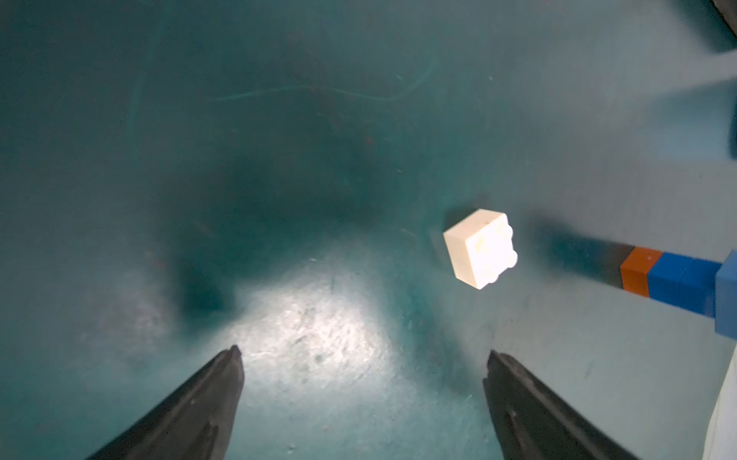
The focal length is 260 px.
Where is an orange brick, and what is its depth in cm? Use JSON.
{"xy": [635, 267], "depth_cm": 23.8}
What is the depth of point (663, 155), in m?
0.246
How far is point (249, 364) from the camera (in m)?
0.121
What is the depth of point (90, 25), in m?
0.083
